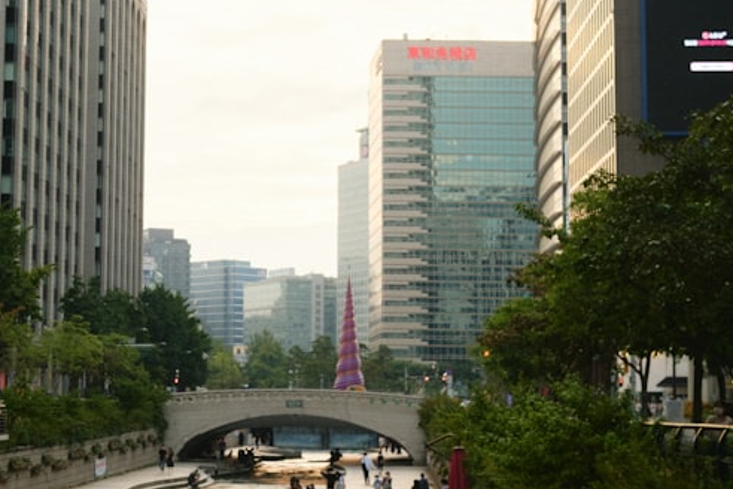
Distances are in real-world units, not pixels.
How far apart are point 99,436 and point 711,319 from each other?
168ft

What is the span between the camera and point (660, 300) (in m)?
26.1

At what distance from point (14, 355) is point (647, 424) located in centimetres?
5715

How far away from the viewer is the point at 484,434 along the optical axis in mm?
30299

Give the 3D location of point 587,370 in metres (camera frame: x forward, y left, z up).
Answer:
(50.49, -8.61, -4.96)

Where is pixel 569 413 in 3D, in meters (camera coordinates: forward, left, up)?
(18.87, -2.96, -2.49)

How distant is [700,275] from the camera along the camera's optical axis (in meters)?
25.5

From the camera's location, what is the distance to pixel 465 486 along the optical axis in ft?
122

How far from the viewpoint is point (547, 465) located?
1769 centimetres

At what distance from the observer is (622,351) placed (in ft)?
140

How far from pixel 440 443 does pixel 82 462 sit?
2578 centimetres

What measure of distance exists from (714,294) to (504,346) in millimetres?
23313

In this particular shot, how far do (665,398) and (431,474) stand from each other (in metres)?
15.9

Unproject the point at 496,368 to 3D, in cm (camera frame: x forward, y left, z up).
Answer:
(5389, -545, -527)

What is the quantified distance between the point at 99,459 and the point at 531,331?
32.8 m

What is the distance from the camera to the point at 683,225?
25933mm

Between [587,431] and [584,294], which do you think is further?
[584,294]

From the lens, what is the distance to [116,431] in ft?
251

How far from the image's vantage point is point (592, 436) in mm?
17703
